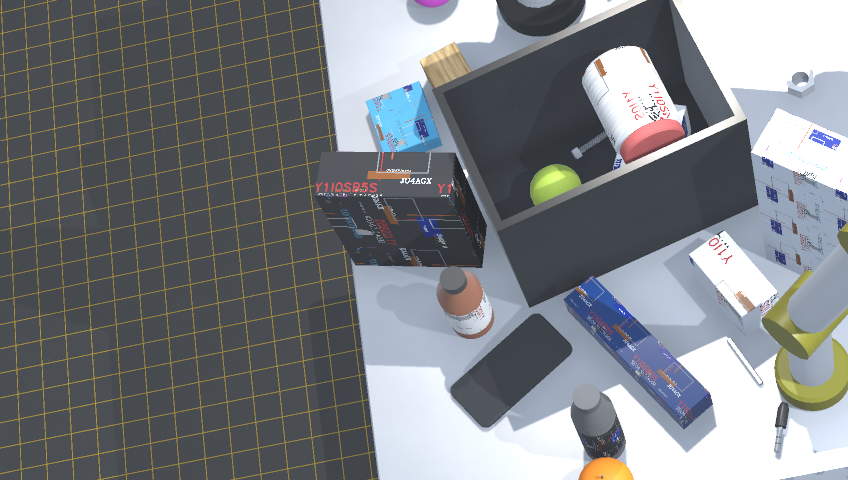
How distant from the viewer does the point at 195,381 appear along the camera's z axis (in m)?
3.232

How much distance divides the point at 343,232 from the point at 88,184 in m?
1.110

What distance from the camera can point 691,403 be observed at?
90.81 inches

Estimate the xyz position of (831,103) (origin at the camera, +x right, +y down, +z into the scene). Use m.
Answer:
(0.492, -0.165, 2.467)

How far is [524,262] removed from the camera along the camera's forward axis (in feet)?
7.653

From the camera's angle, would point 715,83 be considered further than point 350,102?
No

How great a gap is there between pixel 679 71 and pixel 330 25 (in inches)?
18.62

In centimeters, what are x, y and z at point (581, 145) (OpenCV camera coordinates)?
(19.3, -11.6, 251.1)

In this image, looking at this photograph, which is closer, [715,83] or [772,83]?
[715,83]

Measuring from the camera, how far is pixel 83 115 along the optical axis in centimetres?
348.5

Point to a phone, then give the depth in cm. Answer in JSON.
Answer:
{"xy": [511, 370], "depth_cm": 240.2}

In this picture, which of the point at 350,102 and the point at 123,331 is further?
the point at 123,331

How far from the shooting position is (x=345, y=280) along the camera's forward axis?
325.0 cm

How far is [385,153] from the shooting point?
2338 millimetres

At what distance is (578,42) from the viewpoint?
2.348 metres

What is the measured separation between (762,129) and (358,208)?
509 mm

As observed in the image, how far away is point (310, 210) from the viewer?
331.6 cm

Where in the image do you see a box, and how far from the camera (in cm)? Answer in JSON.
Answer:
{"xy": [404, 120], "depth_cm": 255.2}

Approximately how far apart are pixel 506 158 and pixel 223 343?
0.888 metres
